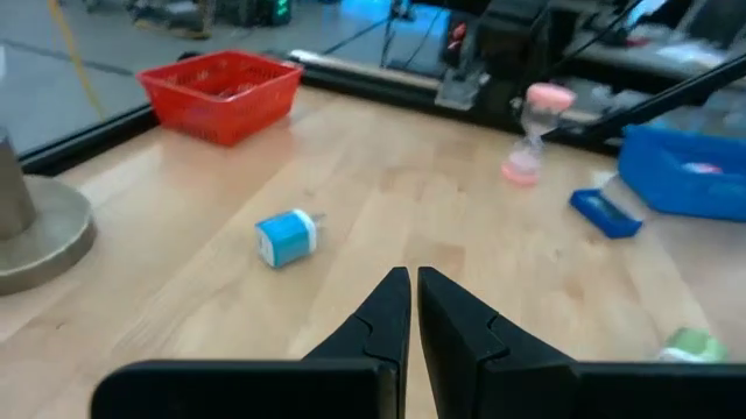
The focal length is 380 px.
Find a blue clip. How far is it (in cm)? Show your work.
Location: (605, 214)
Edge pixels: (575, 192), (632, 235)
Apparent size = sqrt((632 - 575)**2 + (235 - 192)**2) = 71 px
Actual size ~ 6.5 cm
Depth = focal length * actual size / apparent size = 380 * 6.5 / 71 = 34.8 cm
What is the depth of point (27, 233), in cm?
23.3
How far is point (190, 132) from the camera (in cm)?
39.9
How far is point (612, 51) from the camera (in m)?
0.78
